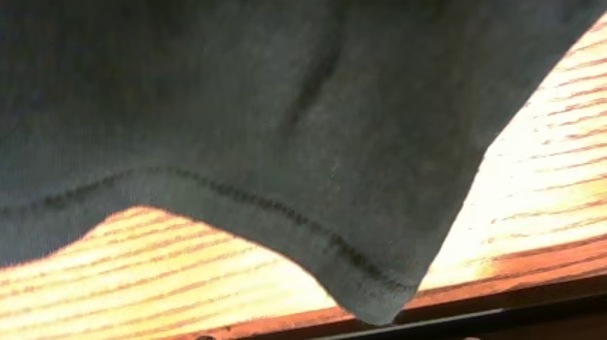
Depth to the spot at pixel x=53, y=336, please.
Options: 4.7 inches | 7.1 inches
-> 7.1 inches
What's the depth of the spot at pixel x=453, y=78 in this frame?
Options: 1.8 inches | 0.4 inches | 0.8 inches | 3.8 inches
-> 3.8 inches
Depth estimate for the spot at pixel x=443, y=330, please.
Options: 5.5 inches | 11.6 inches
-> 5.5 inches
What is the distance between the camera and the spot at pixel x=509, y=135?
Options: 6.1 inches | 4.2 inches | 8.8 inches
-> 4.2 inches
